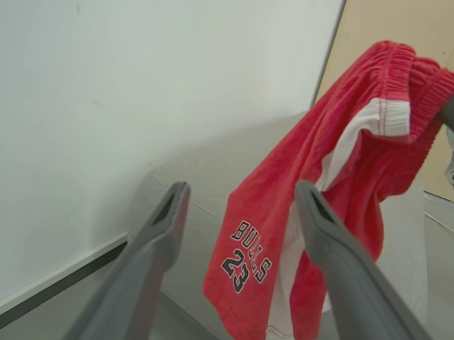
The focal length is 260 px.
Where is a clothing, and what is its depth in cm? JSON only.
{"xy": [383, 99], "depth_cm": 14.6}
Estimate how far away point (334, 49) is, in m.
1.38
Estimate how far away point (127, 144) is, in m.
0.59
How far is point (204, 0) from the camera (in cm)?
61.9
